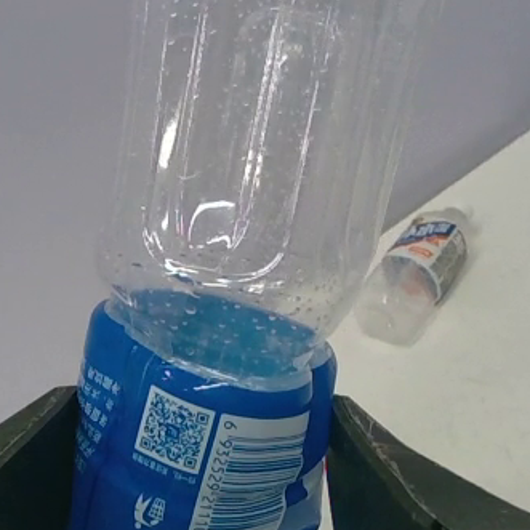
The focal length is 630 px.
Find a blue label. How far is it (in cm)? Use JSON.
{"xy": [196, 517], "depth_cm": 11.5}
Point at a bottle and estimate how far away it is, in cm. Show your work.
Pixel: (420, 269)
Opposite edges: (375, 337), (457, 209)
Size in pixels = sqrt((457 - 375)^2 + (337 - 209)^2) = 152 px
True size: about 17.1 cm
Distance = focal length * true size / size in pixels = 630 * 17.1 / 152 = 70.9 cm
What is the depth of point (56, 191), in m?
0.595
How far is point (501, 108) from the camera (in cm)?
85.0
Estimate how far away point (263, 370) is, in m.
0.116
